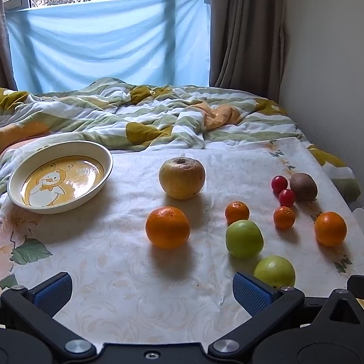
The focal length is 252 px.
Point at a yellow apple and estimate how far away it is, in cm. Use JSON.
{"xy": [181, 178], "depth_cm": 35.4}
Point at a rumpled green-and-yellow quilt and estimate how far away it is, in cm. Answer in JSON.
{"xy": [85, 116], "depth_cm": 94.7}
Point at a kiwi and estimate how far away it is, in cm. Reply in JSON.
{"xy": [303, 186], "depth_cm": 36.5}
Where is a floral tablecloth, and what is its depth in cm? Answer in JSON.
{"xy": [118, 285], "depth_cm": 29.5}
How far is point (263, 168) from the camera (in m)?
0.45
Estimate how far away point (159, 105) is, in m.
1.06
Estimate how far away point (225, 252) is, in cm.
32.2
